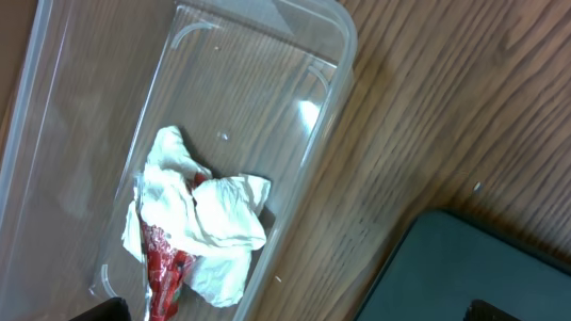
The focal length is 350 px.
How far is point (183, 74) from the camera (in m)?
0.290
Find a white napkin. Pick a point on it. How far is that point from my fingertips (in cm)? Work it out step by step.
Where the fingertips would meet: pixel (294, 317), depth ~ 9.5 cm
White napkin: pixel (207, 218), depth ~ 26.0 cm
Forward = object depth - fingertip depth = 26.0 - 9.5 = 16.5 cm
Right of the fingertips ~ -6.6 cm
Down from the fingertips ~ -1.4 cm
Distance = sqrt(forward**2 + right**2 + down**2) = sqrt(16.5**2 + (-6.6)**2 + (-1.4)**2) = 17.8 cm
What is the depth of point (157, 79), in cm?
29.7
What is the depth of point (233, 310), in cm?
30.5
